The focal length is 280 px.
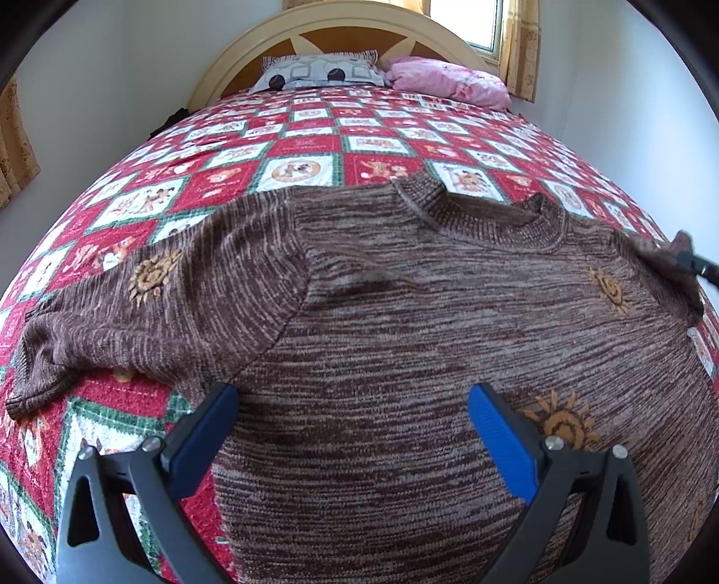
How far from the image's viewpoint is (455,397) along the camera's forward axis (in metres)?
0.11

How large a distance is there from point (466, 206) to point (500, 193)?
10.8 centimetres

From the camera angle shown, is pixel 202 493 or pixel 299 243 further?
pixel 299 243

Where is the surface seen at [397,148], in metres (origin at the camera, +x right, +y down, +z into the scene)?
(0.061, -0.208, 0.316)

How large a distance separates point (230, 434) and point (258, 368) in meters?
0.03

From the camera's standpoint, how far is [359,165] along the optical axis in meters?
0.27

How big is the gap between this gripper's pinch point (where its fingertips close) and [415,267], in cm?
7.6

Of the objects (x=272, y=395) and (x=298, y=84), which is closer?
(x=272, y=395)

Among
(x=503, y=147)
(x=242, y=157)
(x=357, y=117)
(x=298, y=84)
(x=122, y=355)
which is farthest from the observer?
(x=298, y=84)

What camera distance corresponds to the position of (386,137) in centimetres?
35.5

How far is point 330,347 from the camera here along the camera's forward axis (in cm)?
12.5

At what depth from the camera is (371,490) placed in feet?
0.29

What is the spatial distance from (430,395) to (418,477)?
37 millimetres

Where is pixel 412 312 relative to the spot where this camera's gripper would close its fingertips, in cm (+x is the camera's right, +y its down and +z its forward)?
(3.2, -3.1, 0.9)

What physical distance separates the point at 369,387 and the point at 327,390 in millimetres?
18

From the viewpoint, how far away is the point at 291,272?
151 mm

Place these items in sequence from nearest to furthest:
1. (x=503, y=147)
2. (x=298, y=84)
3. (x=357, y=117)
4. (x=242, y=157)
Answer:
1. (x=242, y=157)
2. (x=503, y=147)
3. (x=357, y=117)
4. (x=298, y=84)

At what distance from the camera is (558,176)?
358 millimetres

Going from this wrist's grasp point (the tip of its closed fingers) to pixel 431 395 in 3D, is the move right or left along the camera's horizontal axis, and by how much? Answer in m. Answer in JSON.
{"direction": "right", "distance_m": 0.036}

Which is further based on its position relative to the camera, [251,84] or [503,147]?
[251,84]

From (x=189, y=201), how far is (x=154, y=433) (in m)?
0.23

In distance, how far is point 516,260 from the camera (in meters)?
0.18

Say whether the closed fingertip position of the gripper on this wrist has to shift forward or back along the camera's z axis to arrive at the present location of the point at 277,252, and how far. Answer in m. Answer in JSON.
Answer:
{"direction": "forward", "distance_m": 0.031}

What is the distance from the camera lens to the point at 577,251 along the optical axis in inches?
7.31

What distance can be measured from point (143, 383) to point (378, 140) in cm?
38.4

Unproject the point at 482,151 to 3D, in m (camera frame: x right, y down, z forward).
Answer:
(0.221, -0.260, 0.369)

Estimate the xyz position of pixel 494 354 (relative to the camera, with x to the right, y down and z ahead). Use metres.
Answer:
(0.074, 0.025, 0.127)
